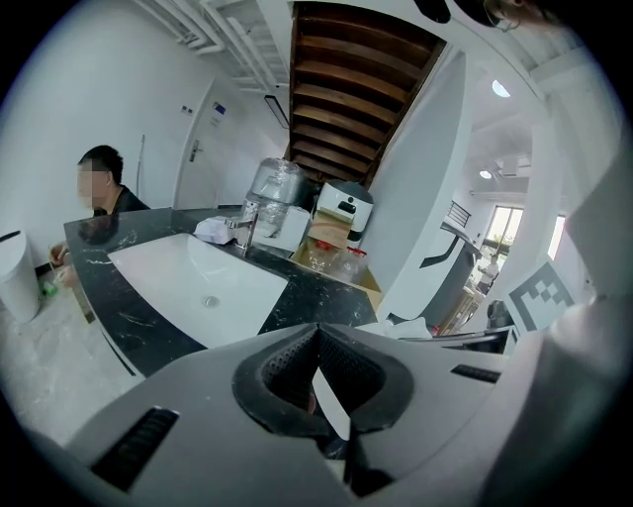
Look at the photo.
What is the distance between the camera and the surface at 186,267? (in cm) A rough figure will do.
38 centimetres, roughly.
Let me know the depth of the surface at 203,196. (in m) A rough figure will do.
Somewhere near 2.23 metres.
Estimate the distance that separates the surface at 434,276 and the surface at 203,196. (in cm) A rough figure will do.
They're about 341 centimetres apart.
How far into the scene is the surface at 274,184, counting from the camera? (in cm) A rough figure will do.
Estimated at 142 centimetres.
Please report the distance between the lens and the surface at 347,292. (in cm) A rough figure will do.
The surface at 347,292 sits about 51 centimetres away.
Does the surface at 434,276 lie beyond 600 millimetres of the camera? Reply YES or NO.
YES.
